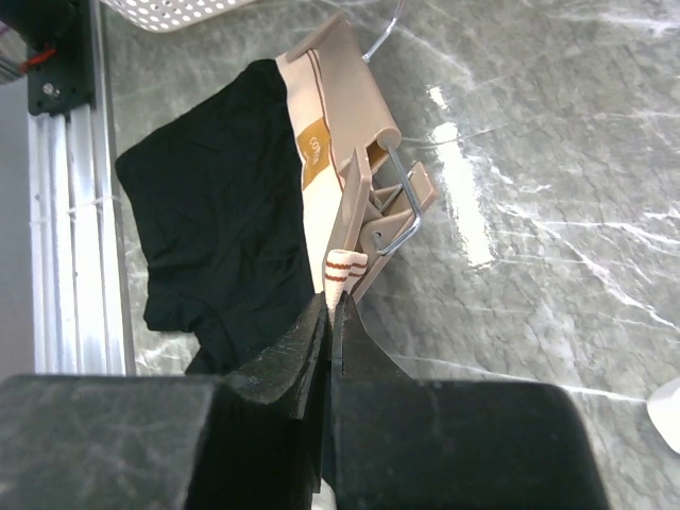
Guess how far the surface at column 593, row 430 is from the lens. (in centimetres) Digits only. 25.0
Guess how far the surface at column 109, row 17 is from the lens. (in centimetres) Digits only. 41.6
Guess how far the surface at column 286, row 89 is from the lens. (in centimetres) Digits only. 33.9
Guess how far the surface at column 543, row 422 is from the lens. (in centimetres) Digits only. 3.2
